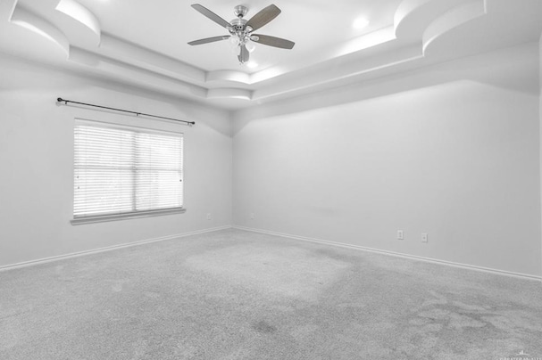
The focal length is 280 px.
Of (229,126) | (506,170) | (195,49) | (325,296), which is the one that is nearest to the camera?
(325,296)

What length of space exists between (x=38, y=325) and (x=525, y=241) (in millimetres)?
4844

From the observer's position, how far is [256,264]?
3.73 metres

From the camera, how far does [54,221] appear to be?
3836mm

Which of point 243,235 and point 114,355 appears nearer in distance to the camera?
point 114,355

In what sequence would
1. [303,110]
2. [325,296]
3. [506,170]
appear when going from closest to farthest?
[325,296], [506,170], [303,110]

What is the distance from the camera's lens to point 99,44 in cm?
355

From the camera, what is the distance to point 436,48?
3.35m

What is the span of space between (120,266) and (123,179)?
169 cm

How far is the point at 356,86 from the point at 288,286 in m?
3.33

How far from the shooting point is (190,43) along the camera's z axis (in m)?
3.05

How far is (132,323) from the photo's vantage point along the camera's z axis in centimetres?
215

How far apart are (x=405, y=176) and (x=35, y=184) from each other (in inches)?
201

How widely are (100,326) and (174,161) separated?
12.0 feet

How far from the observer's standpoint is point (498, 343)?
1.95 meters

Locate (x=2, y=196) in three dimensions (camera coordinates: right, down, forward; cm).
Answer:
(-333, 20, 340)

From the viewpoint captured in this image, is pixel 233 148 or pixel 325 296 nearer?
pixel 325 296

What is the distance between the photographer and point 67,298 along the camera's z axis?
8.44ft

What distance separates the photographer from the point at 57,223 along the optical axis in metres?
3.87

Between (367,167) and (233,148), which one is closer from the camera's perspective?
(367,167)

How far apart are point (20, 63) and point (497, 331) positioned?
5.71m

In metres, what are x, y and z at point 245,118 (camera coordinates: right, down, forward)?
(-0.56, -1.38, 6.23)

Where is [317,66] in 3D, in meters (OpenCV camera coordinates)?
(0.71, -1.75, 4.33)
